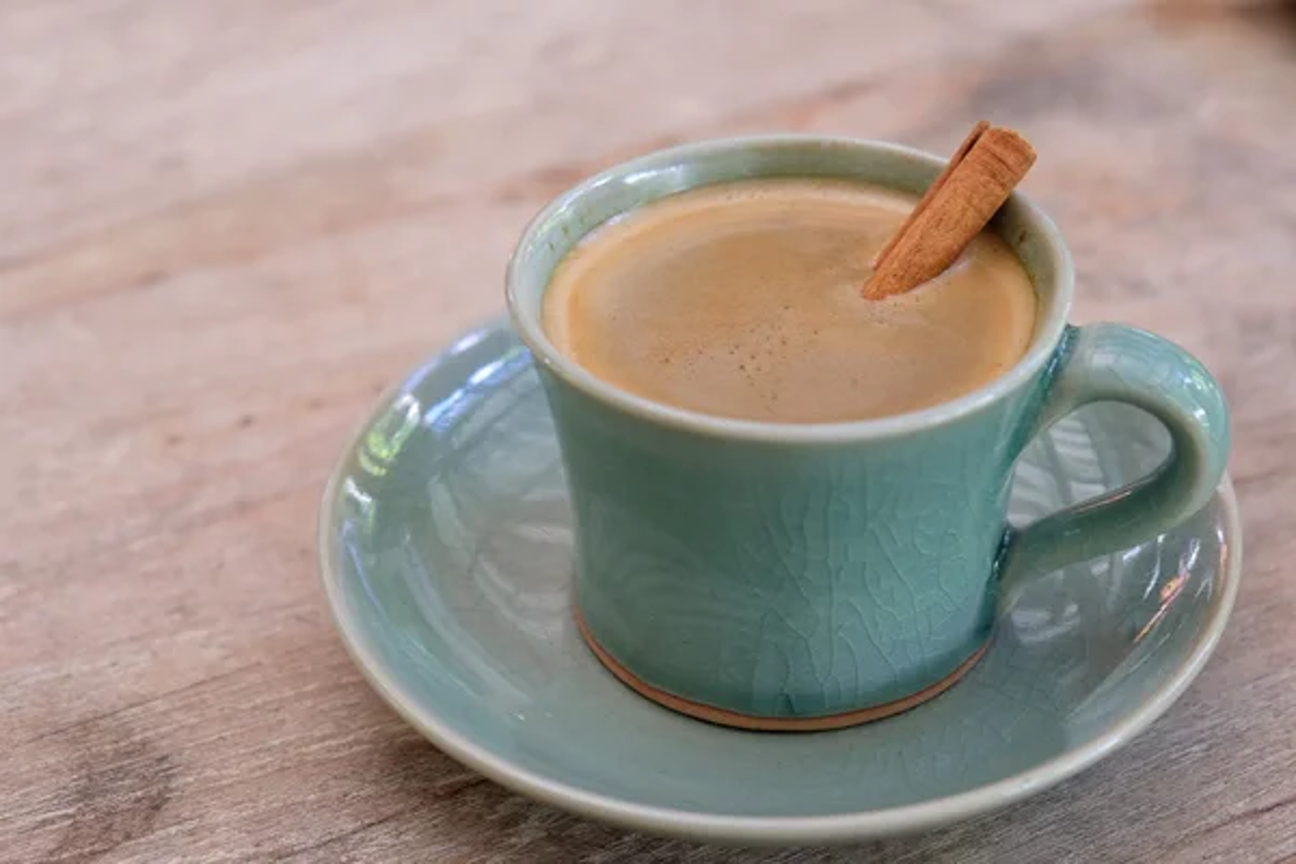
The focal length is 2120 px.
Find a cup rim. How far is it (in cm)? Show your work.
Location: (770, 428)
Endpoints: (506, 294), (1063, 329)
Apparent span = √((1063 − 506)² + (329 − 294)²) = 558 px
Actual span ≈ 8.0 cm
Depth = focal length × actual span ÷ apparent span = 2120 × 8.0 ÷ 558 = 30.4 cm
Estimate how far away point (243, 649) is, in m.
0.36
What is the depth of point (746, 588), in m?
0.32
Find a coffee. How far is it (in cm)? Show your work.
Location: (785, 305)
Endpoints: (547, 292), (1031, 322)
Apparent span = √((1031 − 547)² + (322 − 292)²) = 485 px
Actual span ≈ 7.7 cm
Depth = focal length × actual span ÷ apparent span = 2120 × 7.7 ÷ 485 = 33.7 cm
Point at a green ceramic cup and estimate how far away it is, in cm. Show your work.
Location: (839, 500)
Endpoints: (579, 506), (1227, 441)
Apparent span = √((1227 − 579)² + (506 − 441)²) = 651 px
Actual span ≈ 9.7 cm
Depth = focal length × actual span ÷ apparent span = 2120 × 9.7 ÷ 651 = 31.6 cm
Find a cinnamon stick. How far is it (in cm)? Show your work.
Location: (951, 210)
Endpoints: (873, 299), (1018, 135)
Apparent span = √((1018 − 873)² + (299 − 135)²) = 219 px
Actual span ≈ 3.5 cm
Depth = focal length × actual span ÷ apparent span = 2120 × 3.5 ÷ 219 = 33.9 cm
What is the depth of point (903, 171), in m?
0.36
